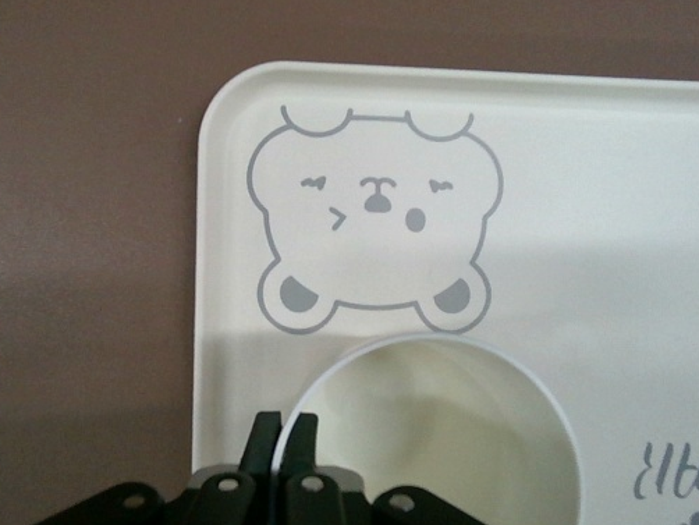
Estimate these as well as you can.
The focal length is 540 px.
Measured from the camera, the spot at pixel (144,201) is 21 cm away.
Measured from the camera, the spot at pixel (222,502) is 11 cm away.
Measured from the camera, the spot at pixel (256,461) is 13 cm away.
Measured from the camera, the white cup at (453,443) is 21 cm away.
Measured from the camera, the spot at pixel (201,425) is 20 cm away.
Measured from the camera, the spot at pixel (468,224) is 22 cm away.
